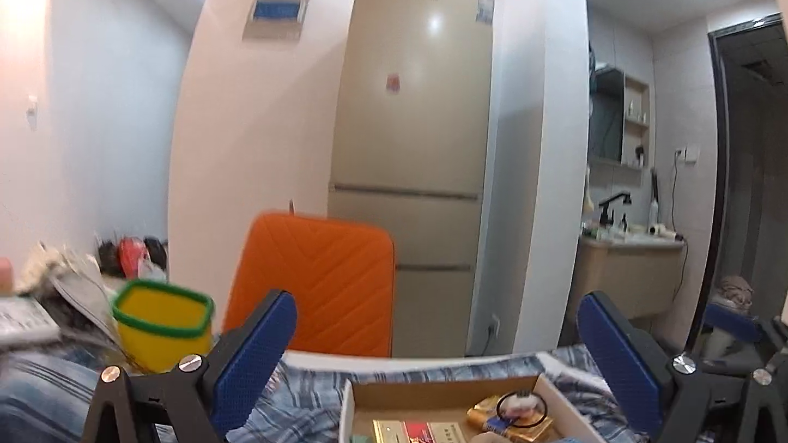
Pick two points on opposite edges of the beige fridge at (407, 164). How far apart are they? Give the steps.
True size ≈ 51.5 cm
Endpoints: (331, 158), (484, 171)
Size in pixels = √((484 − 331)² + (171 − 158)²) = 154 px
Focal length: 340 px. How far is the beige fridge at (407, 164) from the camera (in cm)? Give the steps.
Distance from the camera = focal length × true size / size in pixels = 340 × 51.5 / 154 = 113.7 cm
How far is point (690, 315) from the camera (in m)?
1.49
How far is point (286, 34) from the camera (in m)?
1.42
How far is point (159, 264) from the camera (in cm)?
191.1
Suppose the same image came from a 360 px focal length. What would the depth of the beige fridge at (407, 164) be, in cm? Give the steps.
Distance from the camera = focal length × true size / size in pixels = 360 × 51.5 / 154 = 120.4 cm
